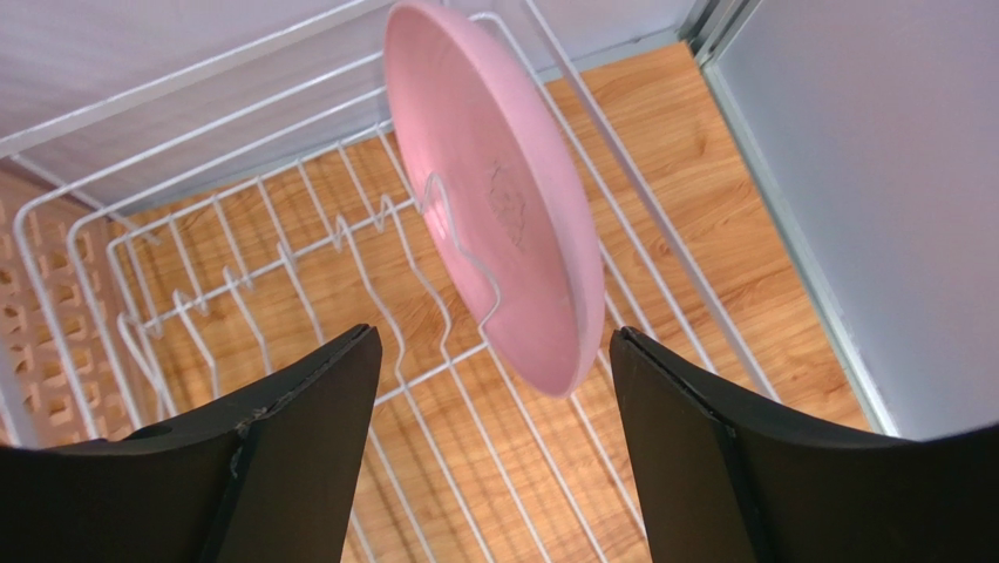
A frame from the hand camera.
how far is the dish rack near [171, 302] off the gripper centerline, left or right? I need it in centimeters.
21.9cm to the left
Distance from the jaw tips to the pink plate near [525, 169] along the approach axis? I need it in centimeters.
about 5.3cm
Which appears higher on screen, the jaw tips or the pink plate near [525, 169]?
the pink plate near [525, 169]
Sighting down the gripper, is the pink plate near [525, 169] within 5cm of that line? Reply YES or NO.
YES
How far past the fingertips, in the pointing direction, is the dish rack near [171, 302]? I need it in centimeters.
about 12.4cm
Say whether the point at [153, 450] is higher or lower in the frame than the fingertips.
lower
